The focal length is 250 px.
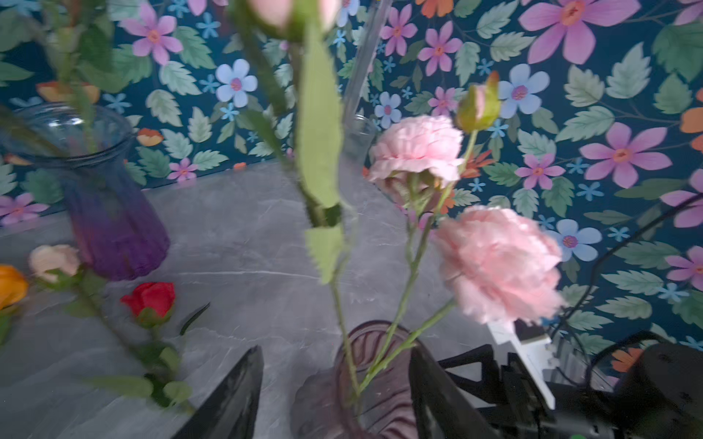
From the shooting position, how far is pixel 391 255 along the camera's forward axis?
1.885ft

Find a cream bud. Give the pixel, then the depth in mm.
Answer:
[53, 258], 336 mm

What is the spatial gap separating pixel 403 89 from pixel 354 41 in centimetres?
16.9

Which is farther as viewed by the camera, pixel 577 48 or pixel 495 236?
pixel 577 48

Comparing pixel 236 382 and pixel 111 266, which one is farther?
pixel 111 266

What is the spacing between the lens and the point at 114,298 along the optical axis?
365 millimetres

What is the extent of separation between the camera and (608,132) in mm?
413

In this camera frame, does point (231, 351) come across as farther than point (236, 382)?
Yes

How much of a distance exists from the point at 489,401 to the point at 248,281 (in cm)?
38.2

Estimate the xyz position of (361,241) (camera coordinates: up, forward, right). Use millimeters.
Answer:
(-44, 575, 55)

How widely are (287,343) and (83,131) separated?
0.358 metres

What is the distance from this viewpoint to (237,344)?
0.373 m

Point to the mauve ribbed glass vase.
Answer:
(380, 414)

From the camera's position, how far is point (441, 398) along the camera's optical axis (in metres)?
0.075

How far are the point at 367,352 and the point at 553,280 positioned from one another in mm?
153

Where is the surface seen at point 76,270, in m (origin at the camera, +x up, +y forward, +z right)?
(-0.064, 0.351, -0.375)

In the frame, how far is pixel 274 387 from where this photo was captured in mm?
352

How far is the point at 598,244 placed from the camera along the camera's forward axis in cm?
47.1

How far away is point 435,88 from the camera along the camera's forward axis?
58.2 cm
